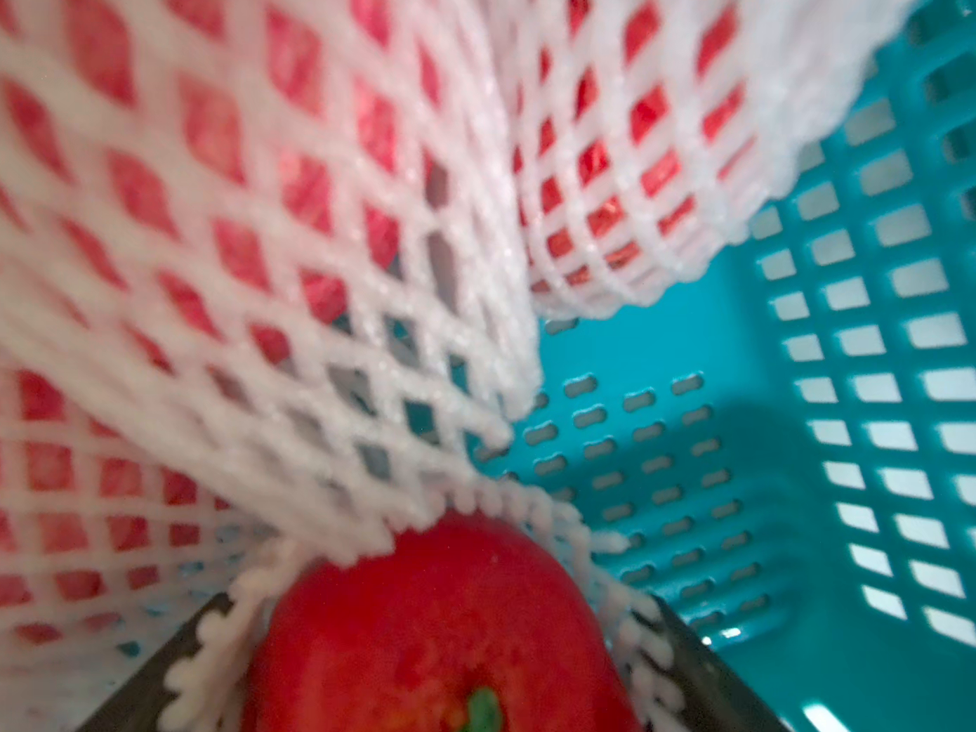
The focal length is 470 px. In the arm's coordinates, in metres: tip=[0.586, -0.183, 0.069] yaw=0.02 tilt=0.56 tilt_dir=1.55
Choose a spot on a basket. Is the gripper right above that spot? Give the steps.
Basket: pixel (843, 463)
Going straight down, the gripper lands at: (437, 617)
Error right in the image ≈ 0.107 m
Error up in the image ≈ 0.025 m
Image right, in the arm's axes = (cos(yaw), sin(yaw)) = (cos(0.02), sin(0.02)) = (1.000, 0.020)
Image up, in the arm's axes = (-sin(yaw), cos(yaw)) = (-0.020, 1.000)
Move = error right × image right + error up × image up = 0.107 × (1.000, 0.020) + 0.025 × (-0.020, 1.000) = (0.106, 0.027) m
Target = tip + move = (0.586, -0.183) + (0.106, 0.027) = (0.692, -0.156) m
Distance to move = √(0.106² + 0.027²) = 0.109 m
Lined up (within 0.02 m)? 0.109 ≥ 0.02, so no
